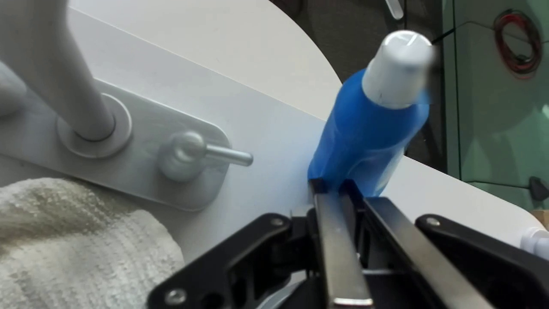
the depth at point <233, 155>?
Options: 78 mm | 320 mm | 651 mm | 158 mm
158 mm
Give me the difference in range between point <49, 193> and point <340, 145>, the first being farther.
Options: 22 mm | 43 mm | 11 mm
22 mm
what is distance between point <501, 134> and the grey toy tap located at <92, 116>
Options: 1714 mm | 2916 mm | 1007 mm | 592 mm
1714 mm
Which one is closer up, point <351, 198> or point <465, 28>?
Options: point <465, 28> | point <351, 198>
point <351, 198>
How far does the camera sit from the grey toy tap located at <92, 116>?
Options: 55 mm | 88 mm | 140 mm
140 mm
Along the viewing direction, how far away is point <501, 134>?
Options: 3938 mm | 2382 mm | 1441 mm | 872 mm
1441 mm
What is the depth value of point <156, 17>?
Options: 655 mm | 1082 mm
655 mm
